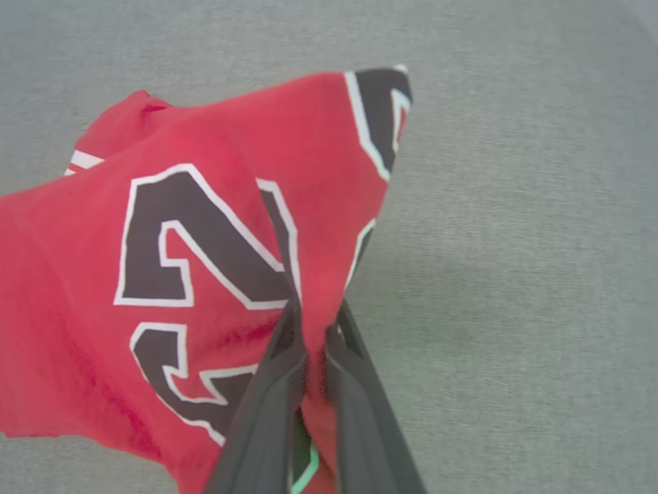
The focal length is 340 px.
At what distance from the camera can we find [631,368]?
204mm

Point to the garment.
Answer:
[40,274]

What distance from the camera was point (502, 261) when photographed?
218 millimetres

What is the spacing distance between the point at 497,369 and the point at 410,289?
0.068 meters

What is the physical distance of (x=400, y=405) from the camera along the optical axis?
0.197 m

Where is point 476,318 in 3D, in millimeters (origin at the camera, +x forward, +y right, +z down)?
(211, 90, 44)

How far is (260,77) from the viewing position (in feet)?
0.714

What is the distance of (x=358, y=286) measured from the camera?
20.8 cm

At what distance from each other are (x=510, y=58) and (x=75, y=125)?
11.55 inches

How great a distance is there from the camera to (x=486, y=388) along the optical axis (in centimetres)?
20.2

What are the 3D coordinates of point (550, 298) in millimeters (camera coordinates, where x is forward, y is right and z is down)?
(215, 136, 32)

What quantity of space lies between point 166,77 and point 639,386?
0.353 metres

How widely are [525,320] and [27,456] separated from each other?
30.7cm

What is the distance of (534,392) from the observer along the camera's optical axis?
0.665ft

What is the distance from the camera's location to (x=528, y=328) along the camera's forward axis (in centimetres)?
21.2
